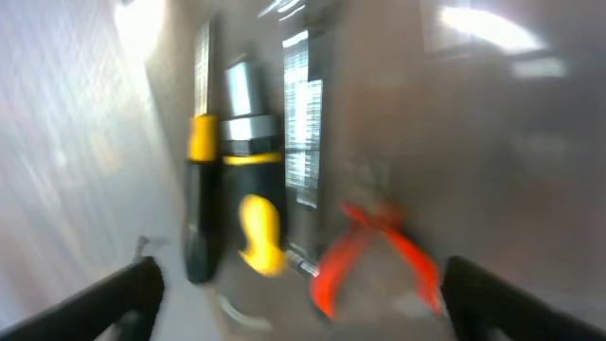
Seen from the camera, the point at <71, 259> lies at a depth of 205 mm.
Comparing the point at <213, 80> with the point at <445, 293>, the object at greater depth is the point at <213, 80>.
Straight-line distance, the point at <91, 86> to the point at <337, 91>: 136 mm.
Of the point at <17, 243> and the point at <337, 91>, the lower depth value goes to the point at <337, 91>.
